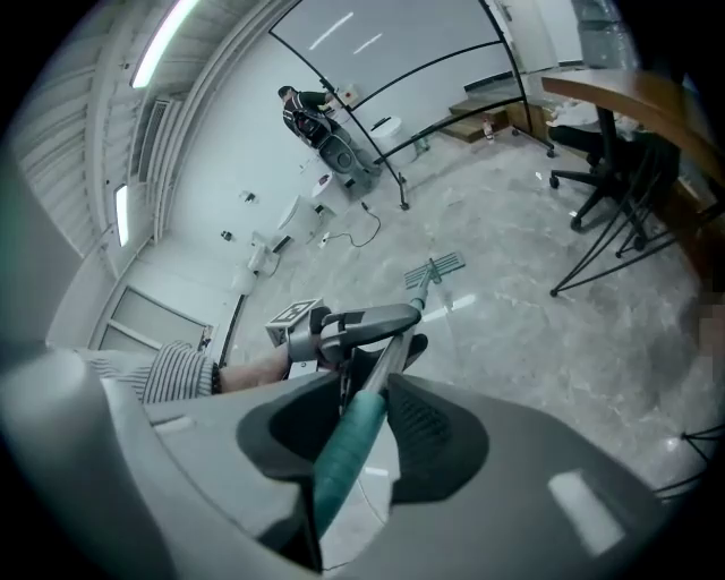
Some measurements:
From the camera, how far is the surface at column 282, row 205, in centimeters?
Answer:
approx. 263.4 cm
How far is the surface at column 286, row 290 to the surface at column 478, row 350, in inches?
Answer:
approx. 86.0 in
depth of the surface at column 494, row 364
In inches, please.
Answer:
approx. 21.5 in
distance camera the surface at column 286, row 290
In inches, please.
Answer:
approx. 85.7 in
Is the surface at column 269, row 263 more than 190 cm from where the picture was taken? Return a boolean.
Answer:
true
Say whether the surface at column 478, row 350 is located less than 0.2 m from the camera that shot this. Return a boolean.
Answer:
false
